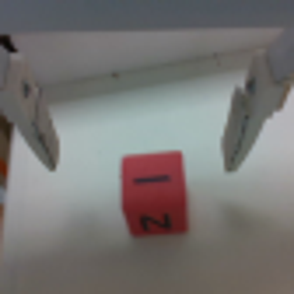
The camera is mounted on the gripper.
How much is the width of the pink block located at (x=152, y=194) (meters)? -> approx. 0.030 m
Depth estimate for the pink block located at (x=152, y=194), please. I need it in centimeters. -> approx. 18.8 cm
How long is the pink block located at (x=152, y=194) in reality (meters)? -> approx. 0.043 m
